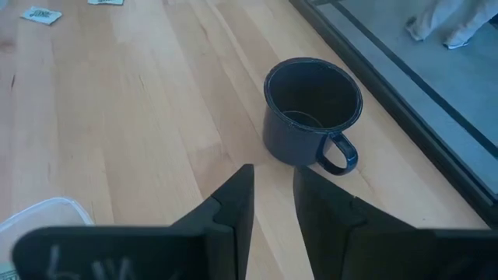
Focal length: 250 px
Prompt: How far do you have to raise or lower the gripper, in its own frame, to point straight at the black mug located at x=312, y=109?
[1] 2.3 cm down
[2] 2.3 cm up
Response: 1

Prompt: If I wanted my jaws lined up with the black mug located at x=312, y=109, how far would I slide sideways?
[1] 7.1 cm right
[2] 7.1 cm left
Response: 1

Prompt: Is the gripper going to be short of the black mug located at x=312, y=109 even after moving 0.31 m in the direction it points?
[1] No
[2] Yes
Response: 1

